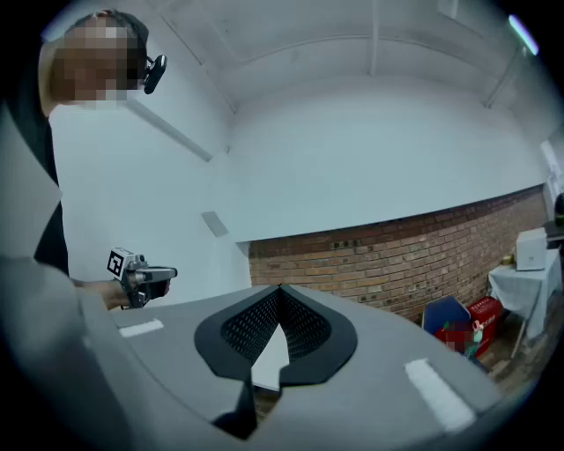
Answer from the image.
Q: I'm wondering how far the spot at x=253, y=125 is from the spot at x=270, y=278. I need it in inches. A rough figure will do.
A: 59in
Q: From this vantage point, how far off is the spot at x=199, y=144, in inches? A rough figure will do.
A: 35in
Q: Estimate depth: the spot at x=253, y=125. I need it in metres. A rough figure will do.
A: 1.19m
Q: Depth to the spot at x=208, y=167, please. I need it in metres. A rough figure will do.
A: 1.01m
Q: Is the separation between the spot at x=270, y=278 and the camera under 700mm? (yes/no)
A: no
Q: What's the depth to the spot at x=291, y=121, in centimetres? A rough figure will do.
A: 105cm
